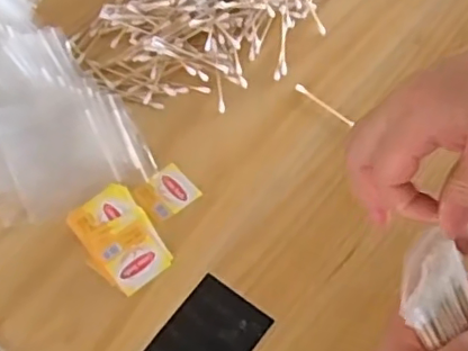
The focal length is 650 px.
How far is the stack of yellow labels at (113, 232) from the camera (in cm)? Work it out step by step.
Edges: (90, 199), (149, 282)
Physical size ≈ 7.7 cm
Apparent size = sqrt((149 - 90)^2 + (282 - 199)^2) = 102 px
Depth = focal length * physical size / apparent size = 650 * 7.7 / 102 = 49.1 cm
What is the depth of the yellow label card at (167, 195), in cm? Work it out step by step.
Edges: (144, 208), (188, 178)
Physical size ≈ 4.3 cm
Apparent size = sqrt((188 - 144)^2 + (208 - 178)^2) = 53 px
Depth = focal length * physical size / apparent size = 650 * 4.3 / 53 = 52.7 cm
